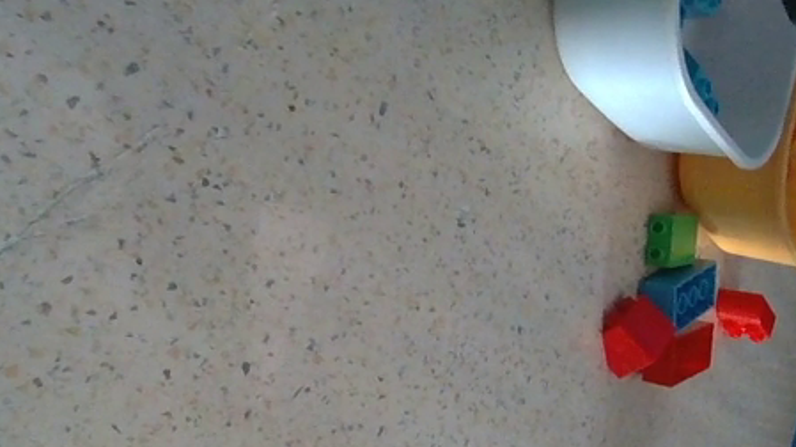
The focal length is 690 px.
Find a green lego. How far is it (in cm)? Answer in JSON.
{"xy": [671, 233], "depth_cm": 41.1}
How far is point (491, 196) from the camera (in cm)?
30.6
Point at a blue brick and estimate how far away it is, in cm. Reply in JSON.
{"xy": [683, 291], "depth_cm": 42.5}
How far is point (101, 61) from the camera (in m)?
0.180
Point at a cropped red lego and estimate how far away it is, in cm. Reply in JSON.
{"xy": [635, 327], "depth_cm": 38.6}
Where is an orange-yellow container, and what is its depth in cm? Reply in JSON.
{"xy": [773, 211], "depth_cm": 38.7}
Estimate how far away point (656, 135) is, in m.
0.344
